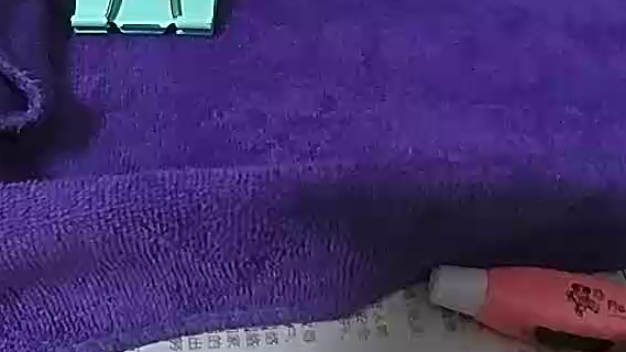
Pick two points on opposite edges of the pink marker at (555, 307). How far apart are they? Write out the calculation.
True size ≈ 1.6 cm
Edge pixels: (550, 345), (560, 272)
Size in the image = √((560 − 550)² + (345 − 272)²) = 74 px
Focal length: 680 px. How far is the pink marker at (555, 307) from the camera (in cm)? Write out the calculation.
Distance from the camera = focal length × true size / size in the image = 680 × 1.6 / 74 = 14.7 cm
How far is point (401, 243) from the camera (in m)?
0.13
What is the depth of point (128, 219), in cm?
11.4
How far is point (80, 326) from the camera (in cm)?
12.7
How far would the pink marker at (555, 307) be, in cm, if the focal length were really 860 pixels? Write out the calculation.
Distance from the camera = focal length × true size / size in the image = 860 × 1.6 / 74 = 18.6 cm
